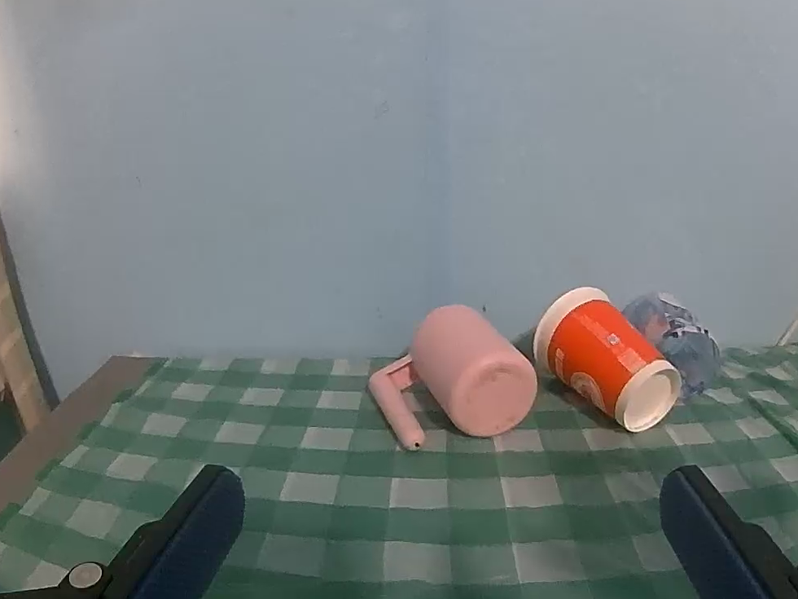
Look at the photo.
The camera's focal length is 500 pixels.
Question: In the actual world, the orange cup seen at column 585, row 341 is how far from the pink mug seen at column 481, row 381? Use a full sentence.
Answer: The segment joining the orange cup seen at column 585, row 341 and the pink mug seen at column 481, row 381 has a length of 0.099 m.

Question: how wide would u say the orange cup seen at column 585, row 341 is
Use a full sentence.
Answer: The width across the orange cup seen at column 585, row 341 works out to 0.067 m.

